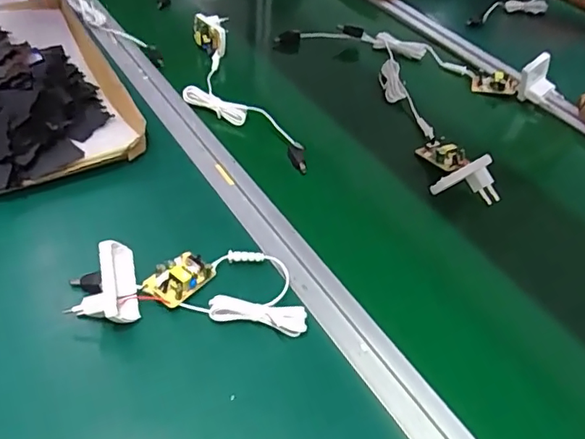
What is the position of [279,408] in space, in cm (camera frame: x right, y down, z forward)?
(-1.0, 13.6, 38.7)

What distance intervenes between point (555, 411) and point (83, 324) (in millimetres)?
546

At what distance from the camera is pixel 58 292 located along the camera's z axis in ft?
1.43

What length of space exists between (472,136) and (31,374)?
0.65m

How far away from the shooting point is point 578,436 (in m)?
0.63

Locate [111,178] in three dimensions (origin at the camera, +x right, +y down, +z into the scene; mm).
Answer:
(-182, -41, 545)

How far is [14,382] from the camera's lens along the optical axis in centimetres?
38.8

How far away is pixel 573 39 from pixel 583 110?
0.37 meters

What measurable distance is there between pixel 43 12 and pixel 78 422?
0.59 metres

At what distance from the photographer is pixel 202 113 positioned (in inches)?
25.29

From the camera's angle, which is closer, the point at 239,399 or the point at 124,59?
the point at 239,399

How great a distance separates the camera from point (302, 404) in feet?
1.27

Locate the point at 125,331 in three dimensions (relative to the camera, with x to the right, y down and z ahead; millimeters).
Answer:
(-128, 86, 416)

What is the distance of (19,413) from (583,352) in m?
0.59

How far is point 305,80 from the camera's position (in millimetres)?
846

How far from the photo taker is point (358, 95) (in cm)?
77.3

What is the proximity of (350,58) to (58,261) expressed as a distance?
54.4 centimetres

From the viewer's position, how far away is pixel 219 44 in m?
0.72

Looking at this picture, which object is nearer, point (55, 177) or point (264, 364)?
point (264, 364)

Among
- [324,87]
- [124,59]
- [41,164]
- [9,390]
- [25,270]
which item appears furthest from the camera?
[324,87]

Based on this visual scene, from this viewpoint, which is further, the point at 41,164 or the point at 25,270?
the point at 41,164

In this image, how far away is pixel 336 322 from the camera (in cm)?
43.6

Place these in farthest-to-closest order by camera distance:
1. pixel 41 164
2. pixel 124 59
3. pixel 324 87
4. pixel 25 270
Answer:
pixel 324 87
pixel 124 59
pixel 41 164
pixel 25 270
